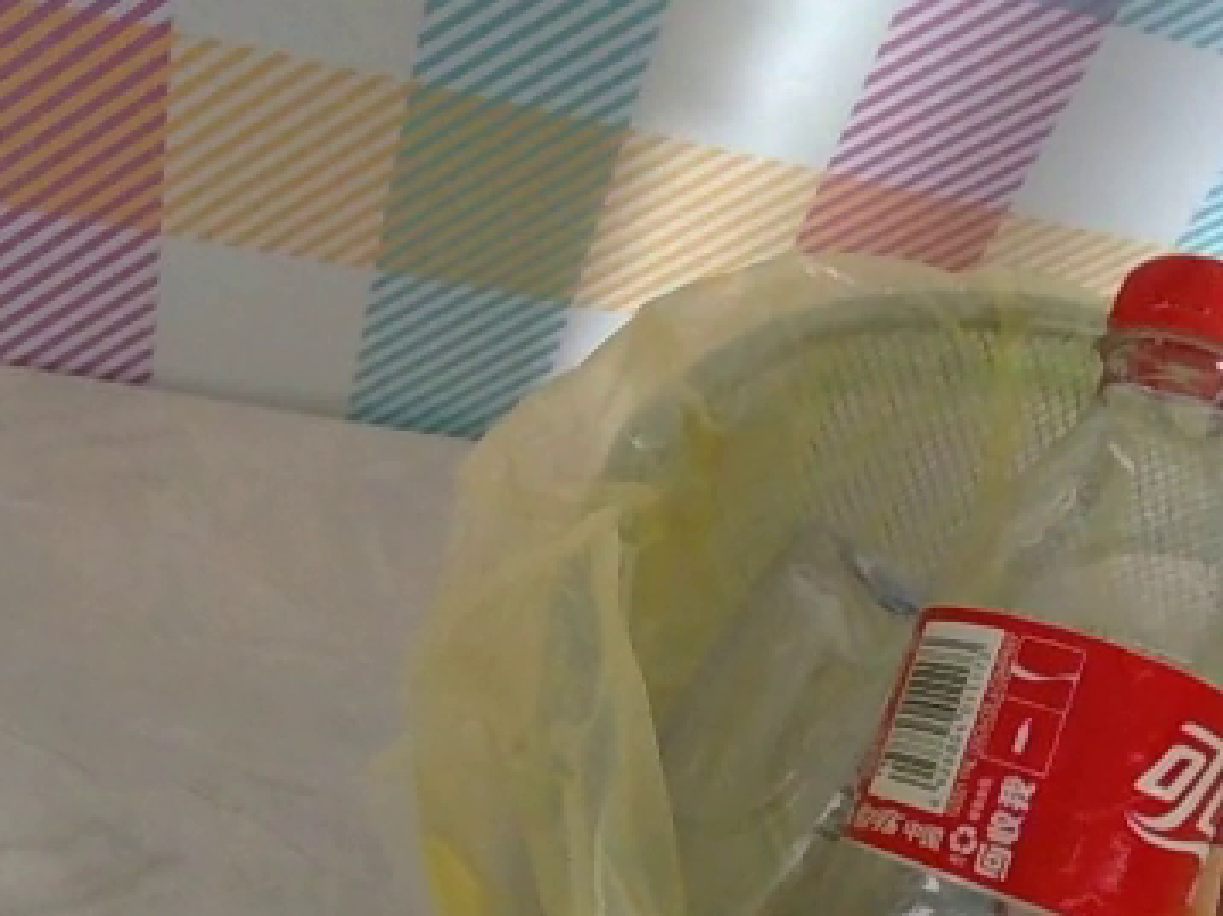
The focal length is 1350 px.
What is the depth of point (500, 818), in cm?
17.9
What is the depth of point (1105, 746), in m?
0.225
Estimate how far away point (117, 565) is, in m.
0.527
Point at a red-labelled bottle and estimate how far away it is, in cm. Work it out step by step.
Position in the image: (1060, 804)
Endpoints: (879, 735), (1205, 860)
Apparent size = sqrt((1205 - 879)^2 + (860 - 735)^2) = 349 px
True size ≈ 5.9 cm
Depth = focal length * true size / apparent size = 1350 * 5.9 / 349 = 22.8 cm
